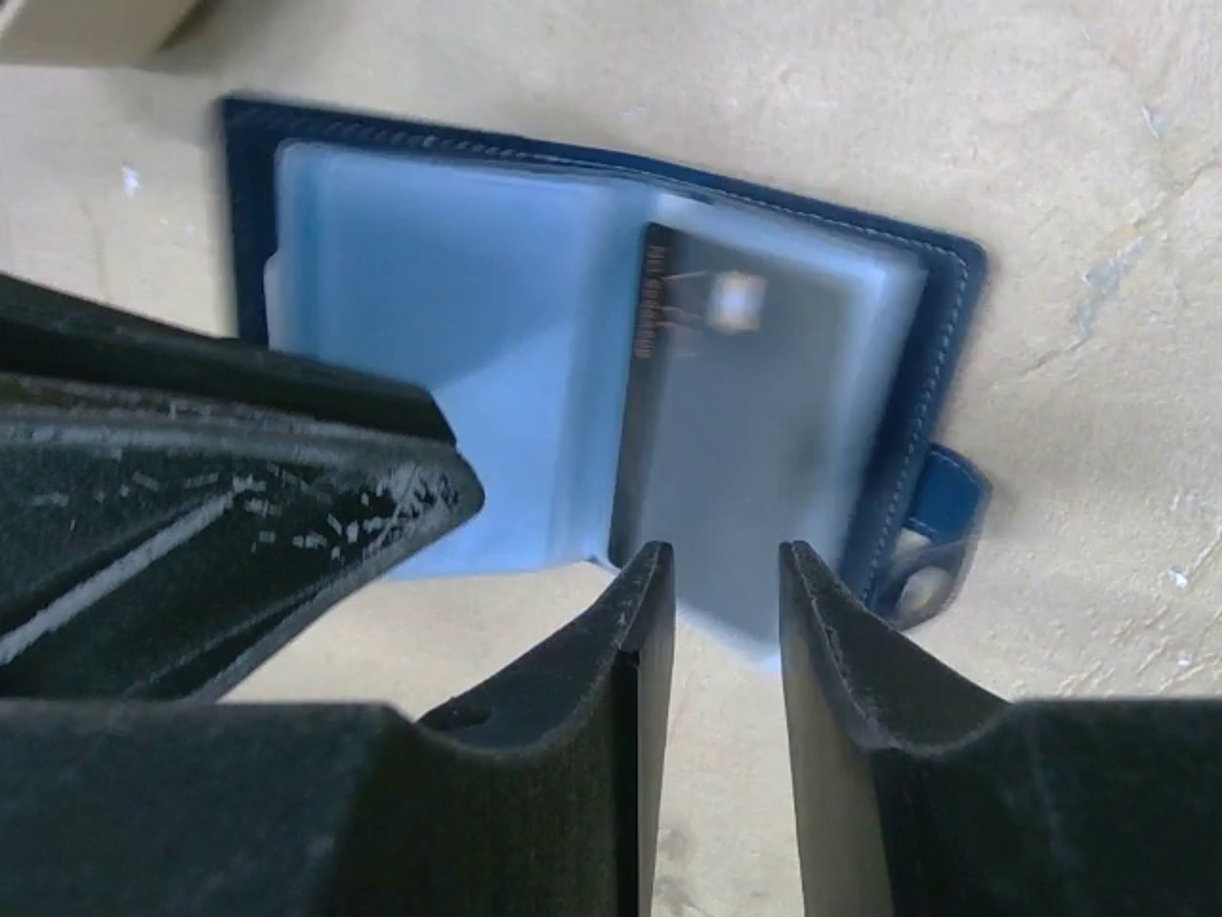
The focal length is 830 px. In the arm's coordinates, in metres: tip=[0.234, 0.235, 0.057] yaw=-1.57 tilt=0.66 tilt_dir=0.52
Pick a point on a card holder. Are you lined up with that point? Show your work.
Card holder: pixel (917, 497)
Spot straight below the gripper: (780, 496)
Gap right in the picture ≈ 0.027 m
Gap up in the picture ≈ -0.001 m
Picture right, in the arm's axes = (cos(yaw), sin(yaw)) = (cos(-1.57), sin(-1.57)) = (0.001, -1.000)
Picture up, in the arm's axes = (-sin(yaw), cos(yaw)) = (1.000, 0.001)
Move = gap right · picture right + gap up · picture up = 0.027 · (0.001, -1.000) + (-0.001) · (1.000, 0.001) = (-0.001, -0.027) m
Target = tip + move = (0.234, 0.235) + (-0.001, -0.027) = (0.233, 0.208) m
Length of the move = √((-0.001)² + (-0.027)²) = 0.027 m
Lined up (within 0.02 m)? 0.027 ≥ 0.02, so no
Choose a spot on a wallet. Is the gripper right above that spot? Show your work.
Wallet: pixel (674, 333)
Spot straight below the gripper: (780, 496)
Gap right in the picture ≈ -0.025 m
Gap up in the picture ≈ 0.033 m
Picture right, in the arm's axes = (cos(yaw), sin(yaw)) = (cos(-1.57), sin(-1.57)) = (0.001, -1.000)
Picture up, in the arm's axes = (-sin(yaw), cos(yaw)) = (1.000, 0.001)
Move = gap right · picture right + gap up · picture up = -0.025 · (0.001, -1.000) + 0.033 · (1.000, 0.001) = (0.033, 0.025) m
Target = tip + move = (0.234, 0.235) + (0.033, 0.025) = (0.267, 0.260) m
Length of the move = √(0.033² + 0.025²) = 0.041 m
Lined up (within 0.02 m)? 0.041 ≥ 0.02, so no
